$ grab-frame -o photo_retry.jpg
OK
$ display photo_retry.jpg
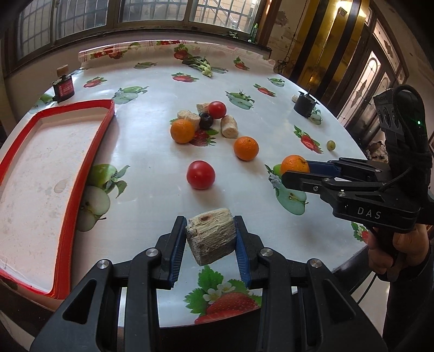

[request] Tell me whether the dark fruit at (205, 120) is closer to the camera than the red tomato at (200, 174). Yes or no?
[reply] no
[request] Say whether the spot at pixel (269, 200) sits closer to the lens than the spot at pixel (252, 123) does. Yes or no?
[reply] yes
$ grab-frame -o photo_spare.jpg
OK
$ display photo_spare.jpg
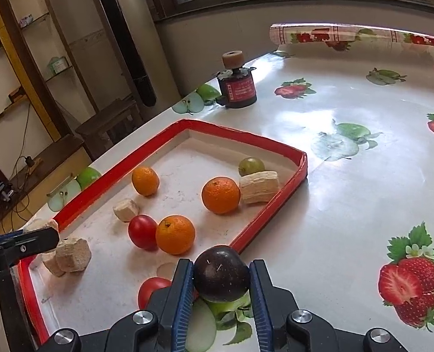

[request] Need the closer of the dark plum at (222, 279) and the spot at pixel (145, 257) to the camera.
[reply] the dark plum at (222, 279)
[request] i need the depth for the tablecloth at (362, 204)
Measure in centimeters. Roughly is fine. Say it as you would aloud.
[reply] twenty-two centimetres
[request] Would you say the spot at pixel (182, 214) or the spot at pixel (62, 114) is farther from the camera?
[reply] the spot at pixel (62, 114)
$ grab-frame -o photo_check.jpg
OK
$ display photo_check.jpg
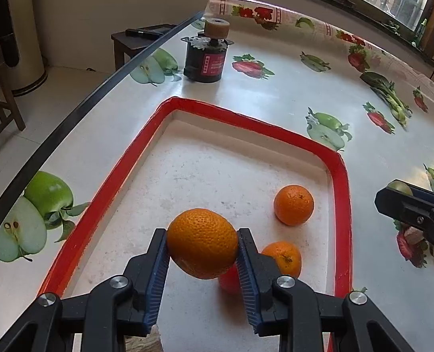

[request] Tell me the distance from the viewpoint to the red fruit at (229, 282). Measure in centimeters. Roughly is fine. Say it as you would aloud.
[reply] fifteen centimetres
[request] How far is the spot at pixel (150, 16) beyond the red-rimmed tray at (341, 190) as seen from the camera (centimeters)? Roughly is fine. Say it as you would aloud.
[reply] one hundred centimetres
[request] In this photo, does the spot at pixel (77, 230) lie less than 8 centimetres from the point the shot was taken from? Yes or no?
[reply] no
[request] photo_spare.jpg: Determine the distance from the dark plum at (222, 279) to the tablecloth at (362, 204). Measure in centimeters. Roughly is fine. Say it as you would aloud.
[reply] eighteen centimetres
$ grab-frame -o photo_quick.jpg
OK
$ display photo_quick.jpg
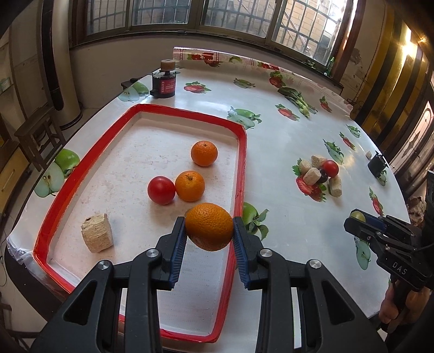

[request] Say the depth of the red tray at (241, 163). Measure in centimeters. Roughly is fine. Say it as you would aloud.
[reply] twenty-three centimetres
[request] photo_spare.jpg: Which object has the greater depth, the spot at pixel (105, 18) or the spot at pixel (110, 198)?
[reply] the spot at pixel (105, 18)
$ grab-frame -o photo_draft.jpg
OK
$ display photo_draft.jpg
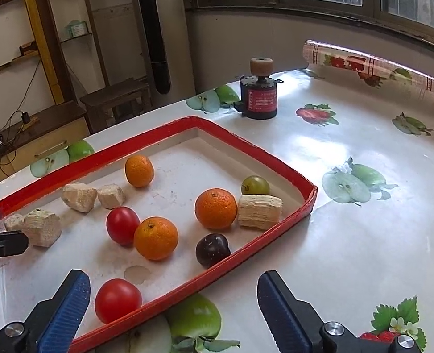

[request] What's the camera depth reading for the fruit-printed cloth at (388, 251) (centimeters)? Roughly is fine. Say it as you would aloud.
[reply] twenty-one centimetres
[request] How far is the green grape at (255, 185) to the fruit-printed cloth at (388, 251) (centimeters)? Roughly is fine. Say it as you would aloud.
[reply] fourteen centimetres
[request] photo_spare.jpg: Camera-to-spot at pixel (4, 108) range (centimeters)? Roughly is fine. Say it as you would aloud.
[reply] one hundred forty-five centimetres
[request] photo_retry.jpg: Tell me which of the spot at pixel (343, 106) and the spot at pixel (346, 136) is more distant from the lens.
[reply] the spot at pixel (343, 106)
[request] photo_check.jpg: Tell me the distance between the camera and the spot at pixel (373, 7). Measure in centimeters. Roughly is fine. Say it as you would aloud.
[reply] ninety-three centimetres
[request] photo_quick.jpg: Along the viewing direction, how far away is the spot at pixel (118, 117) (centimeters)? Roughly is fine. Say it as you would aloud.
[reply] twenty-eight centimetres
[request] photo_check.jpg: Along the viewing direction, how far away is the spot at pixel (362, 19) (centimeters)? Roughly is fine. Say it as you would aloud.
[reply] ninety-six centimetres
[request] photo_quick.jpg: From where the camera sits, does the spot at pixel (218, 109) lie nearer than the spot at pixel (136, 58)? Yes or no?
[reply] yes
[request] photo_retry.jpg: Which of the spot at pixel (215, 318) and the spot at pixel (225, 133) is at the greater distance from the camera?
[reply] the spot at pixel (225, 133)
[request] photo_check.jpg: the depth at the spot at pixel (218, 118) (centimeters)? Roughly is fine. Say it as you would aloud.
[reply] twenty-six centimetres
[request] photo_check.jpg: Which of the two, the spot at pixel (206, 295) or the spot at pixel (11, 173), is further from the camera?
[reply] the spot at pixel (11, 173)
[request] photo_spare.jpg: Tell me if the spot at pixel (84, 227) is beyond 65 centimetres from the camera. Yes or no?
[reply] no
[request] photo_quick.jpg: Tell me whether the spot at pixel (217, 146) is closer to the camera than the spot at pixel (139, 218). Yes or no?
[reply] no
